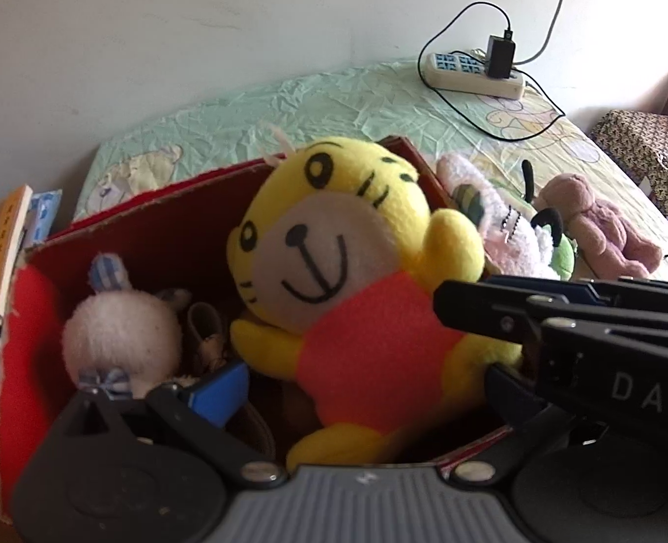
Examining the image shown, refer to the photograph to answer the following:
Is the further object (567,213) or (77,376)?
(567,213)

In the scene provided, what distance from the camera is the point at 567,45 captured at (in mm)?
617

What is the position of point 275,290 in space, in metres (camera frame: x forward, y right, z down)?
(0.179, -0.029, 0.009)

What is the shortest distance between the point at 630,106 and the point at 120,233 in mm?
1341

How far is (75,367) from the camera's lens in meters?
0.170

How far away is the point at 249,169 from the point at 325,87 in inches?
15.77

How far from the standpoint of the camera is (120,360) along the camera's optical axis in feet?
0.563

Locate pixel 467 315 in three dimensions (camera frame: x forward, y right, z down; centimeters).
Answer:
(12.8, 4.9, 1.6)

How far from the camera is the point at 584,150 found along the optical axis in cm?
42.4

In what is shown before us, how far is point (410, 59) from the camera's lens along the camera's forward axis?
59.0 cm

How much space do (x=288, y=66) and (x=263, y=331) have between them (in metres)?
0.525

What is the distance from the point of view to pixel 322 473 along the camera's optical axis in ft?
0.197

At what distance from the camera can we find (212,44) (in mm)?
479

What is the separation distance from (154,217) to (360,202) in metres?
0.140

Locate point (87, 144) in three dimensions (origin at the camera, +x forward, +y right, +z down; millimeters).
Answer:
(516, -444, -224)

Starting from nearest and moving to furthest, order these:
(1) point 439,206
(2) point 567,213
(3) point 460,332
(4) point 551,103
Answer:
1. (3) point 460,332
2. (1) point 439,206
3. (2) point 567,213
4. (4) point 551,103

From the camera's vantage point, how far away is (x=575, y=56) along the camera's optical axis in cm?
64.3

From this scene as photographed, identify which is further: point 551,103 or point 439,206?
point 551,103

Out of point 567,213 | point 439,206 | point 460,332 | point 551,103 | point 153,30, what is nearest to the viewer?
point 460,332

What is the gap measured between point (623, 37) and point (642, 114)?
0.286 meters

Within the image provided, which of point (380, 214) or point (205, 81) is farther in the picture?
point (205, 81)

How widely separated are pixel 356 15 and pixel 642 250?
54.8cm

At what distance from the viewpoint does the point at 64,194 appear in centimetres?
55.8
